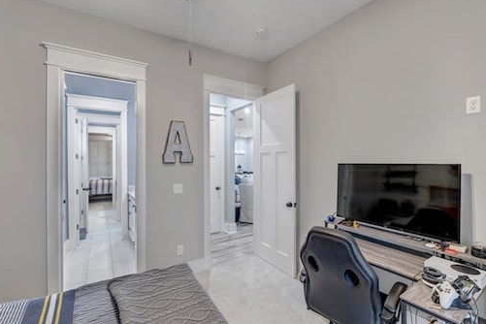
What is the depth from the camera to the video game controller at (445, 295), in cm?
117.4
